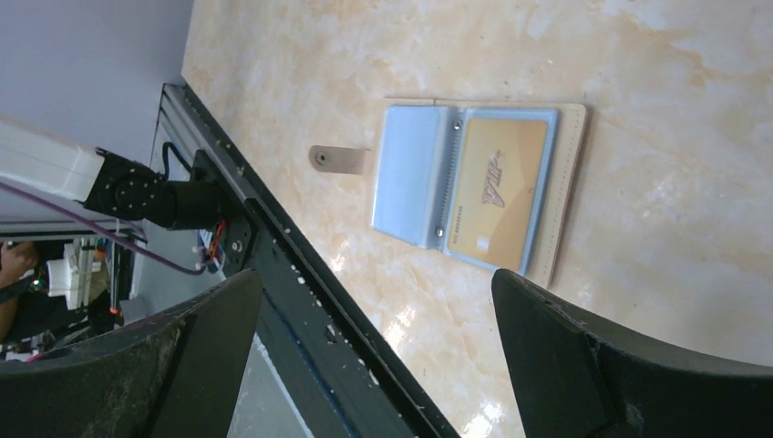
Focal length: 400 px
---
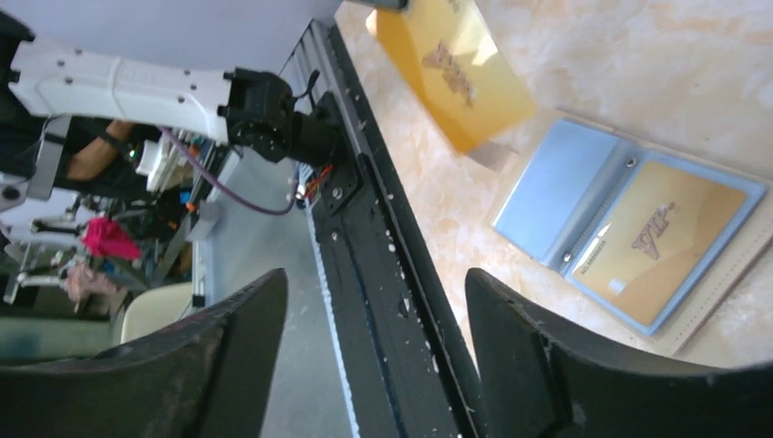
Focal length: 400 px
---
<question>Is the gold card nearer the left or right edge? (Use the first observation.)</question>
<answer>right</answer>
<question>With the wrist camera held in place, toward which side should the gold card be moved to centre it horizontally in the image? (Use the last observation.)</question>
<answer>left</answer>
